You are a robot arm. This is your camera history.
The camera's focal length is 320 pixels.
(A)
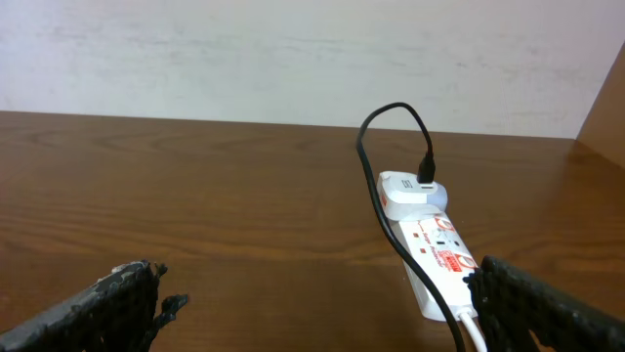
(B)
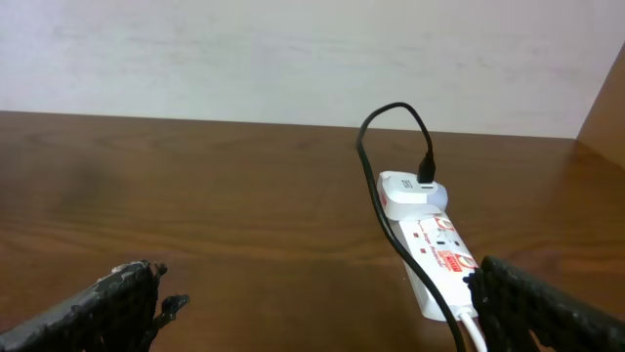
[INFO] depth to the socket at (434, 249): 30.8 centimetres.
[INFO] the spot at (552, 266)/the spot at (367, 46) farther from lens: The spot at (367, 46).
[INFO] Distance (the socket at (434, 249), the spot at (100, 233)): 34.6 centimetres.
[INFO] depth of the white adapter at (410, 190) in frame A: 33.5 centimetres.
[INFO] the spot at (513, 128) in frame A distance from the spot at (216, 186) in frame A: 59.1 centimetres.
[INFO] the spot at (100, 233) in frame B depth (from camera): 33.6 centimetres.
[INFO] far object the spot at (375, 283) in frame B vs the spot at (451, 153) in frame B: The spot at (451, 153) in frame B.
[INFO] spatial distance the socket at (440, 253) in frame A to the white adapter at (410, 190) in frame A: 7.0 centimetres.
